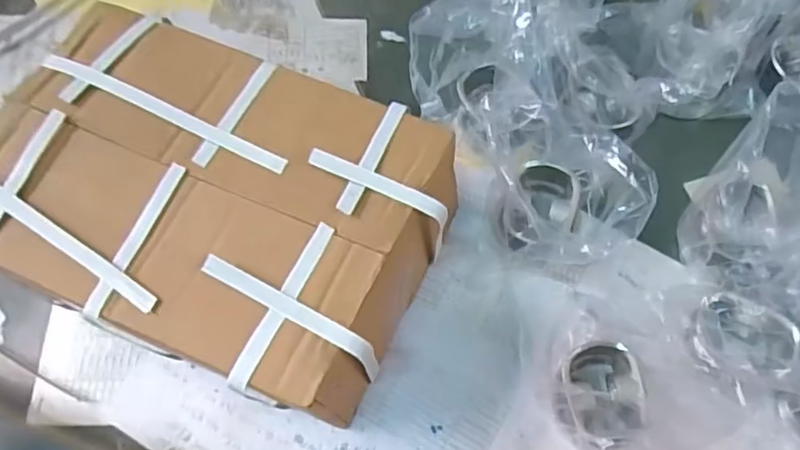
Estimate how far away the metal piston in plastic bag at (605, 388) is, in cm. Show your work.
Endpoints: (599, 342), (600, 447)
Real size ≈ 8.0 cm
Size in pixels = √((600 − 599)² + (447 − 342)²) = 105 px
Focal length ≈ 600 px
Distance = focal length × real size ÷ size in pixels = 600 × 8.0 ÷ 105 = 45.7 cm
